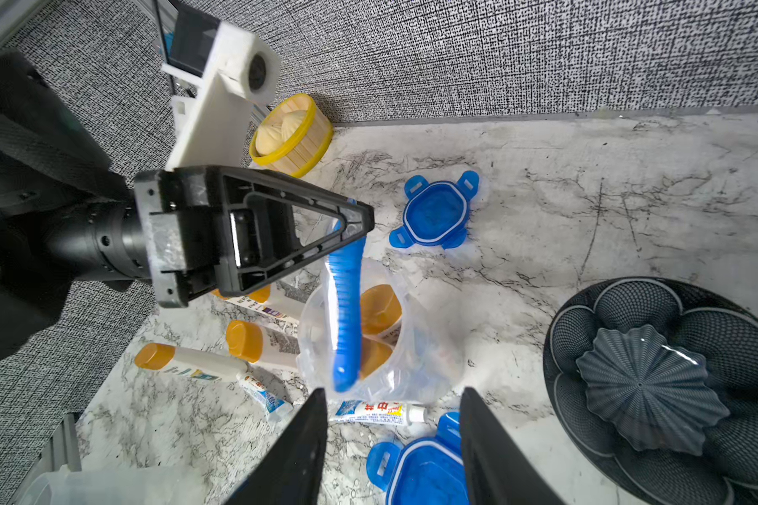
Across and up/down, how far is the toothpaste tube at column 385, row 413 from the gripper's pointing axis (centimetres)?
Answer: It's 0.9cm left and 16.6cm down in the gripper's frame.
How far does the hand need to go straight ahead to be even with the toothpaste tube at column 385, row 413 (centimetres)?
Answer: 11.1cm more.
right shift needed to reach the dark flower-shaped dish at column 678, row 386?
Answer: yes
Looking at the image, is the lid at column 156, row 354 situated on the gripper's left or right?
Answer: Pretty sure it's left.
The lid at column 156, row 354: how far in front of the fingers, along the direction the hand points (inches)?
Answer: 6.3in along the approach axis.
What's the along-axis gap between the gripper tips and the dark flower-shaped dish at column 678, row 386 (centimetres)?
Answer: 6.5cm or so.
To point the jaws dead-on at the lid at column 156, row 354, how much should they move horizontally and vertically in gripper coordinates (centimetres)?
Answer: The in-plane displacement from the gripper axis to the lid at column 156, row 354 amounts to 26.0cm left and 14.9cm down.
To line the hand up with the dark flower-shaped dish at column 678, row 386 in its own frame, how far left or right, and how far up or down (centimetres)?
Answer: Move 18.4cm right and 7.1cm down.
